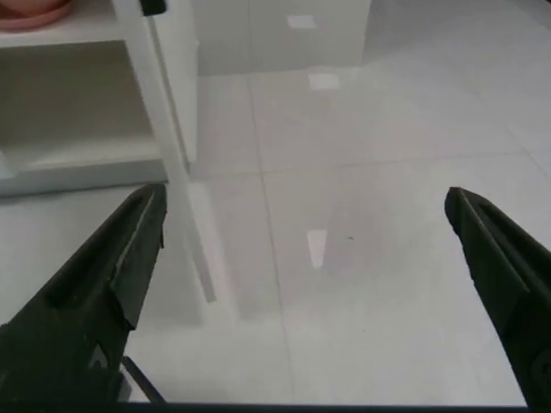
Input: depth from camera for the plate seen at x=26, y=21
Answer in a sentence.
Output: The distance between the lens and the plate seen at x=26, y=21 is 672 mm.
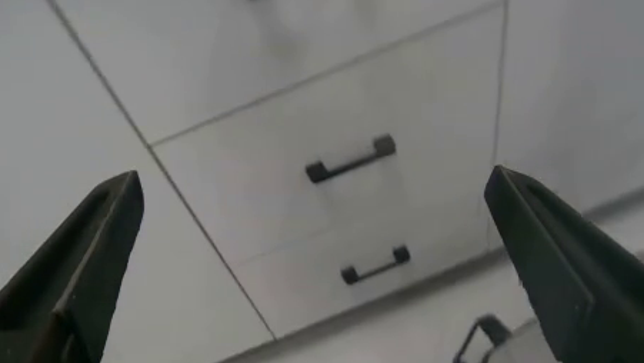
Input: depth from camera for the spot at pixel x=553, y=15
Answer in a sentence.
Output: The distance between the lens and the spot at pixel x=553, y=15 is 535 mm.
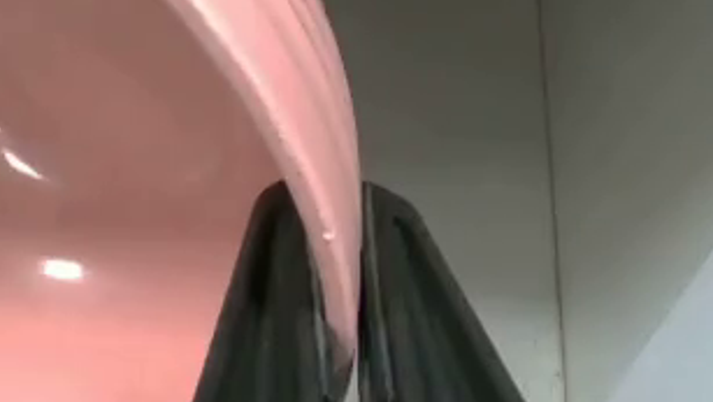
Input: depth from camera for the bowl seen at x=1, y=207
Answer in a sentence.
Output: The distance between the lens and the bowl seen at x=1, y=207 is 157 mm.
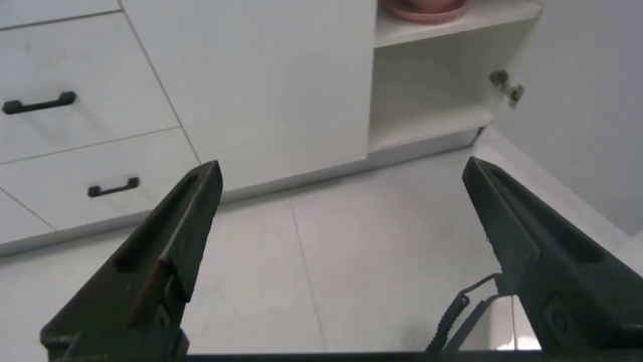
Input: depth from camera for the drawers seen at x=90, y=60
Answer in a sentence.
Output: The distance between the lens and the drawers seen at x=90, y=60 is 503 mm.
